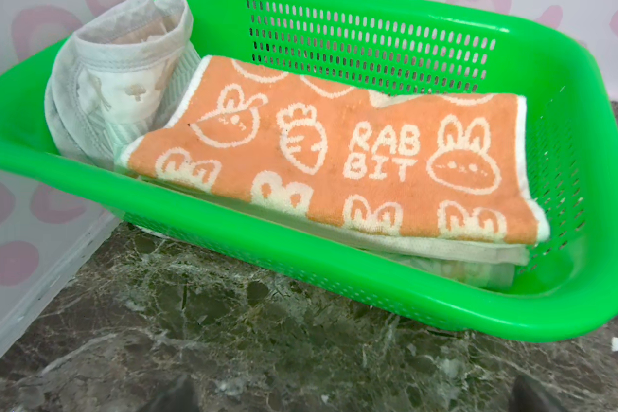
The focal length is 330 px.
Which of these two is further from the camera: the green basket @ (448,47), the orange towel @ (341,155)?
The green basket.

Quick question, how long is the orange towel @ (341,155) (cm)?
24.8 cm.

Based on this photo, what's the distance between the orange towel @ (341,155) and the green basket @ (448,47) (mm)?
148 mm.

